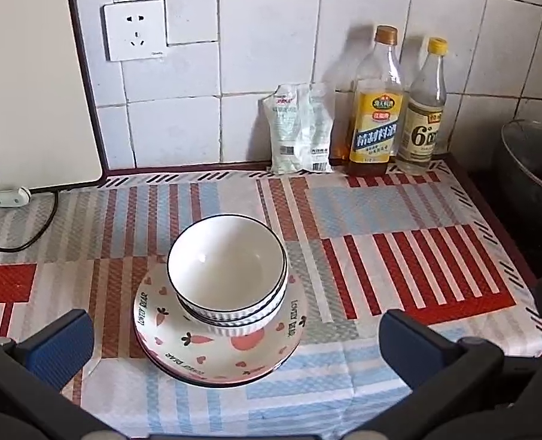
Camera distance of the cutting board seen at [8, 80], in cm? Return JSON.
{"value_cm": 56.3}
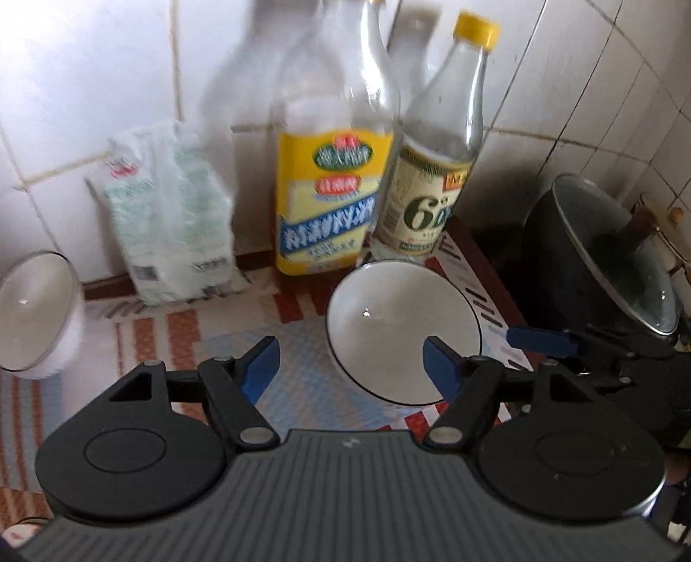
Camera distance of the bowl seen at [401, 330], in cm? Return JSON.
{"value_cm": 26.2}
